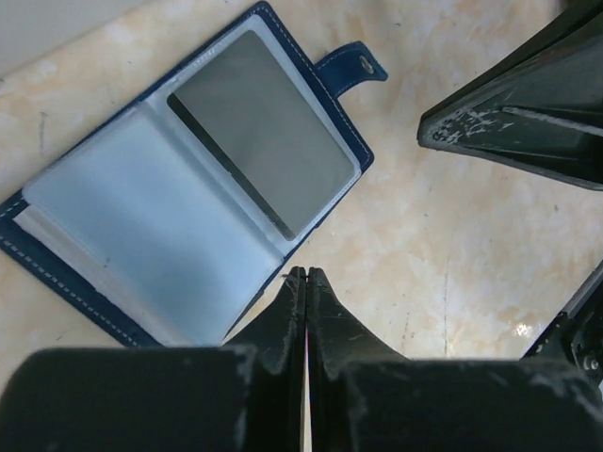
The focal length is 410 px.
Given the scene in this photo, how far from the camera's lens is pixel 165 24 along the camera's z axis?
0.179m

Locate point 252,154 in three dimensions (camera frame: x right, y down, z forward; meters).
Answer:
(-0.023, -0.033, 0.189)

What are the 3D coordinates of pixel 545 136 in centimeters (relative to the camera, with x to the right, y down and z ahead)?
(10.4, -3.8, 17.0)

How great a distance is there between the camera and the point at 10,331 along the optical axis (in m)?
0.154

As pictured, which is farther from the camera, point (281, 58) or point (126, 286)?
point (281, 58)

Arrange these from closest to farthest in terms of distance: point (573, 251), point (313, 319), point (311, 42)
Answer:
1. point (313, 319)
2. point (311, 42)
3. point (573, 251)

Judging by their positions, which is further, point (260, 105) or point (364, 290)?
point (364, 290)

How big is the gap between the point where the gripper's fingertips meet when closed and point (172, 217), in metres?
0.063

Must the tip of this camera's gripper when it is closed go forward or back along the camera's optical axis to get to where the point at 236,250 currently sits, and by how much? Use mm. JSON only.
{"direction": "forward", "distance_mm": 37}

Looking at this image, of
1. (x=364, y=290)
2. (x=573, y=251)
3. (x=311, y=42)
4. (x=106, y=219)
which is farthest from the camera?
(x=573, y=251)

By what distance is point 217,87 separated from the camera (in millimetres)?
179

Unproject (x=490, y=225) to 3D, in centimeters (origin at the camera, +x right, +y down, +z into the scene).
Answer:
(14.1, 0.0, 29.9)

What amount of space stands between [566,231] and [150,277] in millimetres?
353

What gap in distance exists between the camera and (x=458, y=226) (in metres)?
0.282

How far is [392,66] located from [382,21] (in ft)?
0.087

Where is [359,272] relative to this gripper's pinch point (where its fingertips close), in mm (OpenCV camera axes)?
(32, 8, 89)

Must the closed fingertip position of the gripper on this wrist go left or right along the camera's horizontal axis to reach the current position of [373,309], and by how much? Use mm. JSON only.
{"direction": "right", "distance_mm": 41}

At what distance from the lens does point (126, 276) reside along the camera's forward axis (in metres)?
0.156

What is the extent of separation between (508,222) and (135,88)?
0.898 ft

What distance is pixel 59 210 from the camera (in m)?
0.144

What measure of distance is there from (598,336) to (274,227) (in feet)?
1.144

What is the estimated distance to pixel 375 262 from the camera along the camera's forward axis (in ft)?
0.803

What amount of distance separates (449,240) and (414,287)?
4.5 centimetres

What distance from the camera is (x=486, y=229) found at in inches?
11.70

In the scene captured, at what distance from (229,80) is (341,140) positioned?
6.6 cm

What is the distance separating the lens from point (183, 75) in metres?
0.174

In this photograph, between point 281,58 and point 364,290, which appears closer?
point 281,58
